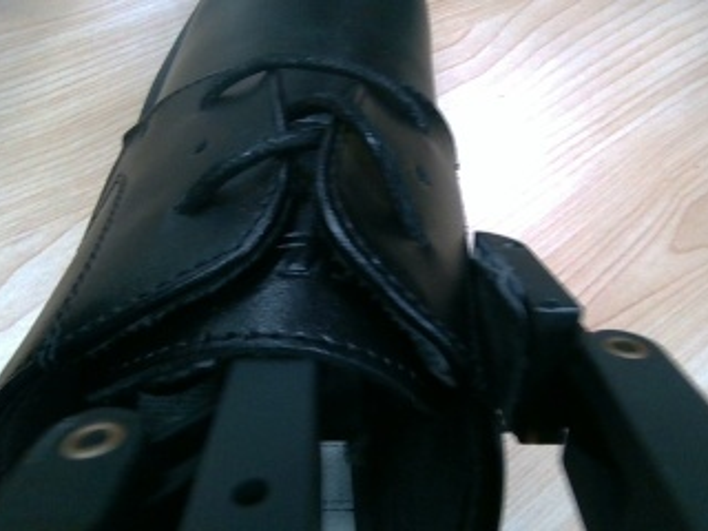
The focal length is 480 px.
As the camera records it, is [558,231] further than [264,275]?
Yes

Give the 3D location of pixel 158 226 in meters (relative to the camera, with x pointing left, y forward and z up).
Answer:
(0.033, 0.081, 0.006)

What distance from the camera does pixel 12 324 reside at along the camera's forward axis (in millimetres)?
155

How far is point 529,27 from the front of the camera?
0.721 feet

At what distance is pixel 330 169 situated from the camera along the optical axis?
79 mm

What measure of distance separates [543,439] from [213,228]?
0.07 m

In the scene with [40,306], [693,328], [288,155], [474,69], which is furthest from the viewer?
[474,69]

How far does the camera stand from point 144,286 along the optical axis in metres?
0.07

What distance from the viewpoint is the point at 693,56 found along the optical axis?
227mm

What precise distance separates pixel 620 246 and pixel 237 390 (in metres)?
0.18

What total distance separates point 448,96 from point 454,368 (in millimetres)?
155

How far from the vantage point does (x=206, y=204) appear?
3.20 inches

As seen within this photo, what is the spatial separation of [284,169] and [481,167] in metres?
0.13

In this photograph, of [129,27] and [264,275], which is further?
[129,27]

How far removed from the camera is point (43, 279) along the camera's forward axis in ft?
0.53

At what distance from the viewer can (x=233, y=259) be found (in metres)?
0.07

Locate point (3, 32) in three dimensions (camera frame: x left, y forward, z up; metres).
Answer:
(0.133, 0.186, 0.089)

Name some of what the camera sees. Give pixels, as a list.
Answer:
- black lace-up shoe (268, 200)
